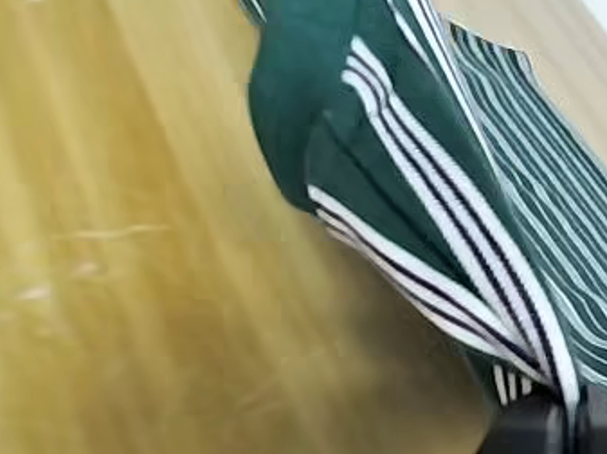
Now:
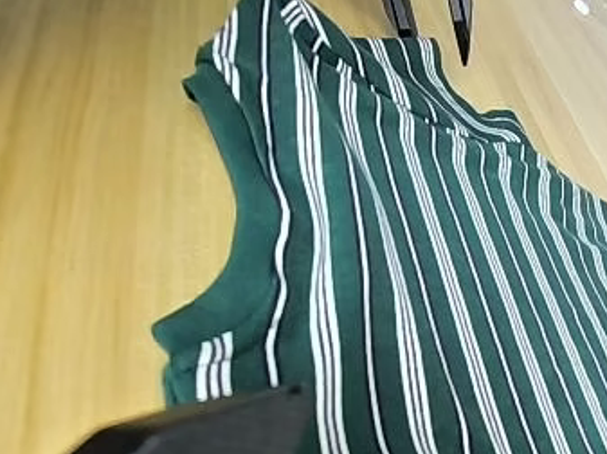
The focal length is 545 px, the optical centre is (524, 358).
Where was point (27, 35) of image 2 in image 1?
out of view
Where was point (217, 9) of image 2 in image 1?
out of view
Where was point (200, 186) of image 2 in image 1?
out of view
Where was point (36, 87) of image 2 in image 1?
out of view
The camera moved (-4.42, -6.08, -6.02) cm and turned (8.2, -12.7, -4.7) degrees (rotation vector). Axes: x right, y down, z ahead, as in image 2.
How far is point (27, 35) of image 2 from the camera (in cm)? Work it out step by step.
Match in image 1: out of view, so can't triangulate
Estimated depth ≈ 21.4 cm
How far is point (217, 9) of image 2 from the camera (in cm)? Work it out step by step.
Match in image 1: out of view, so can't triangulate
Estimated depth ≈ 29.0 cm
